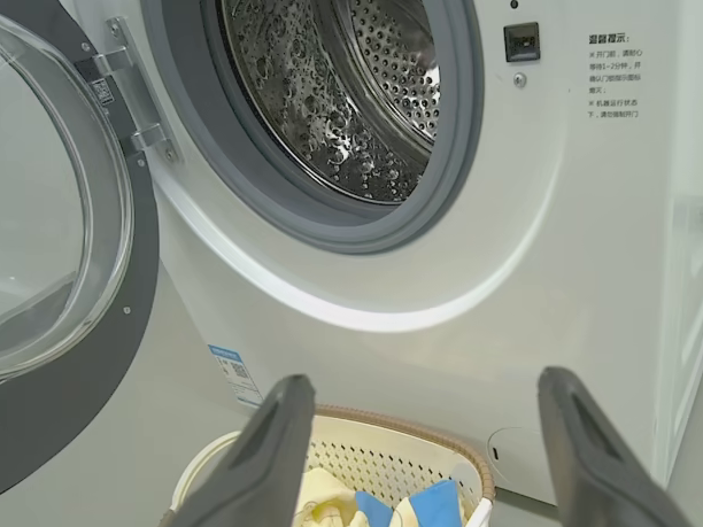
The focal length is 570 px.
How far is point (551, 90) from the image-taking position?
13.32 inches

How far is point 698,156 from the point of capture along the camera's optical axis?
14.04 inches

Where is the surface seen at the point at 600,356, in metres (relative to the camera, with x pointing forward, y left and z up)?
(0.404, -0.185, -0.069)

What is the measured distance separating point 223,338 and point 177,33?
1.165 ft

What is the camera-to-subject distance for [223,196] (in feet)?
1.986

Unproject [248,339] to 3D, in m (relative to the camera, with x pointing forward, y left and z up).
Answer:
(0.702, 0.121, -0.092)

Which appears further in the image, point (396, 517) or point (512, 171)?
point (396, 517)

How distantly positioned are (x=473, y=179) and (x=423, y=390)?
0.233 metres

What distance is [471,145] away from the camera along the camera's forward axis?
40.2cm

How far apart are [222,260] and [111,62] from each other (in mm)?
208

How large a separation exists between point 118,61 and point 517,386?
18.07 inches

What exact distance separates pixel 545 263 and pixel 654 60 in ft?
0.491

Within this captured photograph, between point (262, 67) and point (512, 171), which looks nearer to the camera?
point (512, 171)

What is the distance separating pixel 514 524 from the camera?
0.555 metres

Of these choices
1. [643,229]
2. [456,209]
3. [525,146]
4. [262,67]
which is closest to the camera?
[643,229]

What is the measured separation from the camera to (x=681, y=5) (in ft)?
0.890

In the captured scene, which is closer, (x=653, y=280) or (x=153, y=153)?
(x=653, y=280)

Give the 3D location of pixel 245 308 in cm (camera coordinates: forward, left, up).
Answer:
(66.4, 11.8, -5.2)

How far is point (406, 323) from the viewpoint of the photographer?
0.524m

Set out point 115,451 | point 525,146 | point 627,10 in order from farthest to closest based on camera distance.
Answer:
point 115,451 > point 525,146 > point 627,10

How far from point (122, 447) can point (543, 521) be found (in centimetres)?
60.6

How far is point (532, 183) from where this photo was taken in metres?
0.380

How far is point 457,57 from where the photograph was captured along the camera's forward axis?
37.0 cm
